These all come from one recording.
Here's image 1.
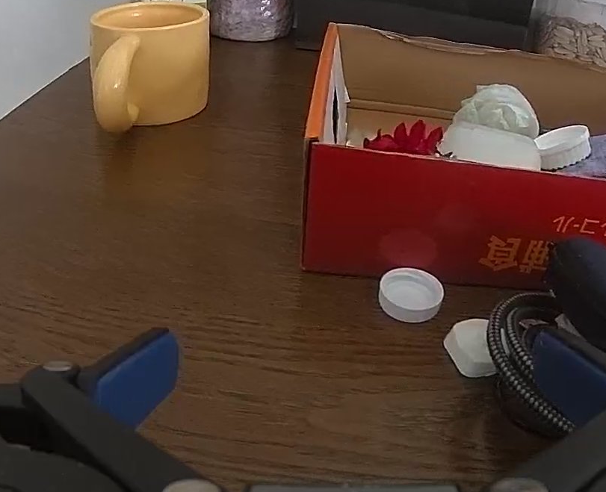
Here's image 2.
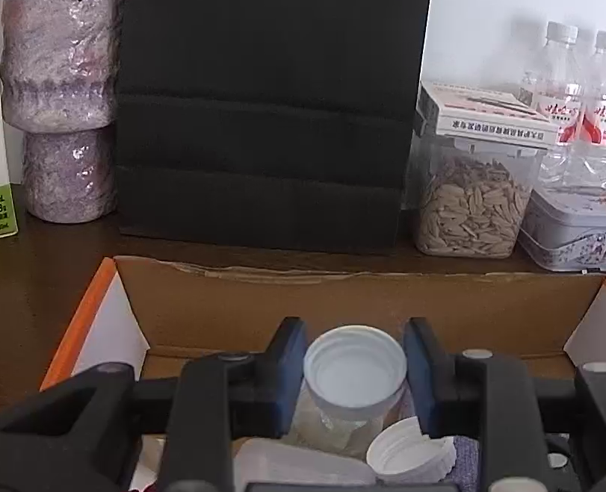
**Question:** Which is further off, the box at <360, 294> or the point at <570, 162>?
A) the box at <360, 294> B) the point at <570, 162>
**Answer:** B) the point at <570, 162>

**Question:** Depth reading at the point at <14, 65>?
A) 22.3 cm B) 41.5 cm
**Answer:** B) 41.5 cm

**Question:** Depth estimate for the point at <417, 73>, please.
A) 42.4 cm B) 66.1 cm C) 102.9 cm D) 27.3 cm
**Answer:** A) 42.4 cm

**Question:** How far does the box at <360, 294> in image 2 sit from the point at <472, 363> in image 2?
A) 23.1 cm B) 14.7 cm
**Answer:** A) 23.1 cm

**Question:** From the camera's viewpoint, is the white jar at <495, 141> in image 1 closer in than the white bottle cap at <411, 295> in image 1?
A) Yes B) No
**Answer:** B) No

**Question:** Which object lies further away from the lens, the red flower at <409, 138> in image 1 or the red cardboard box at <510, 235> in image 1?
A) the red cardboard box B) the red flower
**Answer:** B) the red flower

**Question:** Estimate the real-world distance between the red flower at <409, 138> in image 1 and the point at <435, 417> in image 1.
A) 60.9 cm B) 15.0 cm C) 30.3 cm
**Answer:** B) 15.0 cm

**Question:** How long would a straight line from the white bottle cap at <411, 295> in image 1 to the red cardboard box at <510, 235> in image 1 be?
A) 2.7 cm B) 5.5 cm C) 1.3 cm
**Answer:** B) 5.5 cm

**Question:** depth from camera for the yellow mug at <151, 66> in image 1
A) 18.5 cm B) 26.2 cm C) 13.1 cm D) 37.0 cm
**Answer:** D) 37.0 cm

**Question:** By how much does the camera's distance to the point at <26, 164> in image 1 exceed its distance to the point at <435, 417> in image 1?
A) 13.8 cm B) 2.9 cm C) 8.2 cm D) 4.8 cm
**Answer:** A) 13.8 cm

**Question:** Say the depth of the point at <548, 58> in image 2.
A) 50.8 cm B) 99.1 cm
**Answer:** A) 50.8 cm

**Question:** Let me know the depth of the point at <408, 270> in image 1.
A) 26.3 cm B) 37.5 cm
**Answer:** A) 26.3 cm

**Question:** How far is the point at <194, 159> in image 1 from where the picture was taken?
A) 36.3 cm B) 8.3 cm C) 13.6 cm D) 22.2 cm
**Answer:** A) 36.3 cm

